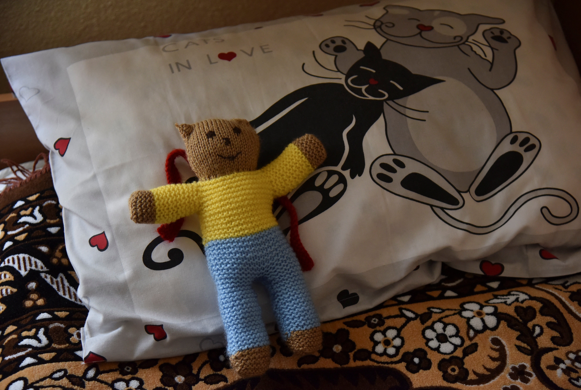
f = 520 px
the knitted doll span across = 8.7in
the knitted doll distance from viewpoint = 22.0in
